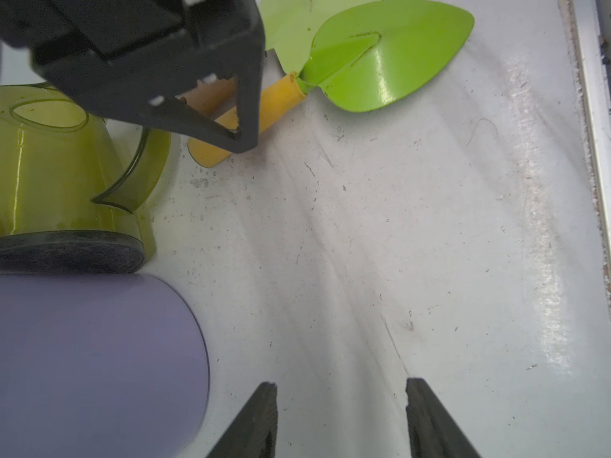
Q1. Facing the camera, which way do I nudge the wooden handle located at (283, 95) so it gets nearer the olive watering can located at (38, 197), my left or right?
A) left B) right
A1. B

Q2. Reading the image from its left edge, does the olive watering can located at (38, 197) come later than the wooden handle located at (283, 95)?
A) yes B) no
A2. B

